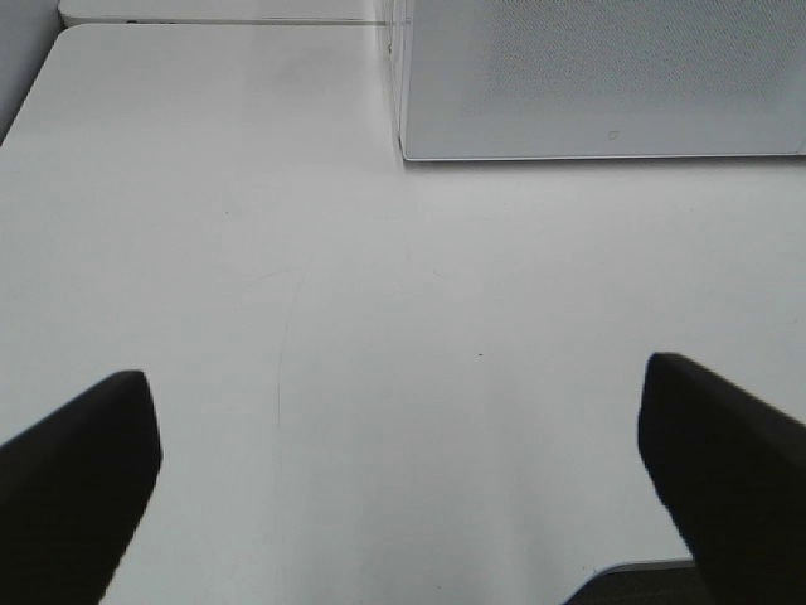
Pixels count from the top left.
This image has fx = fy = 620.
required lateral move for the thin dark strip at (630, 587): right
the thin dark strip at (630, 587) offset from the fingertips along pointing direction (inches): 5.5
